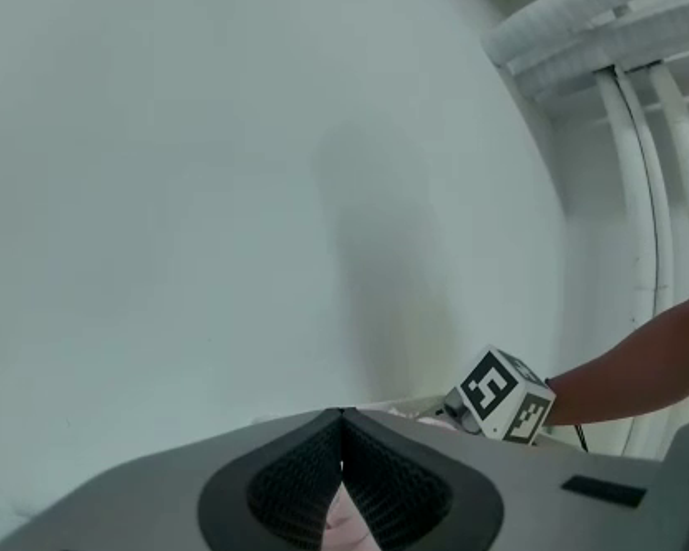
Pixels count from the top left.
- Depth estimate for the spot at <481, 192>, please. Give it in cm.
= 43.9
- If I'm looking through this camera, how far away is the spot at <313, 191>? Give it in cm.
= 28.8
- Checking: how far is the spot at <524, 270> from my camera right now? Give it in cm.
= 51.1
